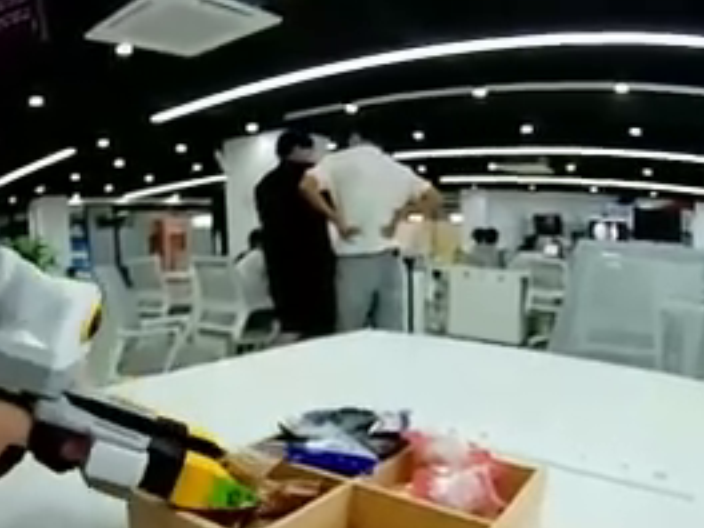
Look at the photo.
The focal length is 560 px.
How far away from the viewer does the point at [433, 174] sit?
The depth is 6.17 m.
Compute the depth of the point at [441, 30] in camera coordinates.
Estimated at 4.05 m.
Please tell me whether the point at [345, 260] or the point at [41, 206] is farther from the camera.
The point at [41, 206], I'd say.
